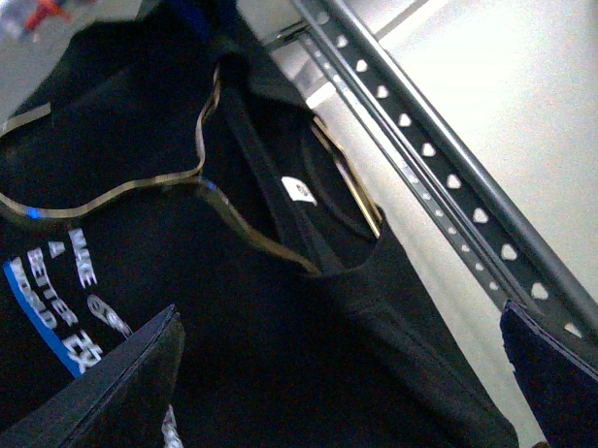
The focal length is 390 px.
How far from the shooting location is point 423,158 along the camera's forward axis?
1.565ft

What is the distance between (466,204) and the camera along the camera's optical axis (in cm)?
46.0

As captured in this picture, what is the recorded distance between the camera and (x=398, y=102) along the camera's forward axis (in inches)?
18.55

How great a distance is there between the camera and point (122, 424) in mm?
73

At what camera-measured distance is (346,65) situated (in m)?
0.503

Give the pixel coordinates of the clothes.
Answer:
[282, 319]

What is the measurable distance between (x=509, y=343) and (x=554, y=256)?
0.388 metres

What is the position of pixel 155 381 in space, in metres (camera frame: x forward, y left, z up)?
(0.085, 0.032, -0.035)

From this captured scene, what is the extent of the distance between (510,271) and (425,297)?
300mm

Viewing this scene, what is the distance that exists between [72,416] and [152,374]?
20 mm

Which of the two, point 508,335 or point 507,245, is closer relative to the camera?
point 508,335

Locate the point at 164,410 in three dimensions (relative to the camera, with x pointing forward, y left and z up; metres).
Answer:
(0.089, 0.031, -0.044)

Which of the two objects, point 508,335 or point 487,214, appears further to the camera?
point 487,214

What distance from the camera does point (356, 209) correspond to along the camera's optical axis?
0.239m

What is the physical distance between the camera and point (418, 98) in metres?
0.444

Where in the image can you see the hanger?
(447, 182)

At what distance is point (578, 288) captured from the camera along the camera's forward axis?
0.405 meters

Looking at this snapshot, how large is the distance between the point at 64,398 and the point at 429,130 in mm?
452

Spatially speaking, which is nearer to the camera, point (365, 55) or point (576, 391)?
point (576, 391)
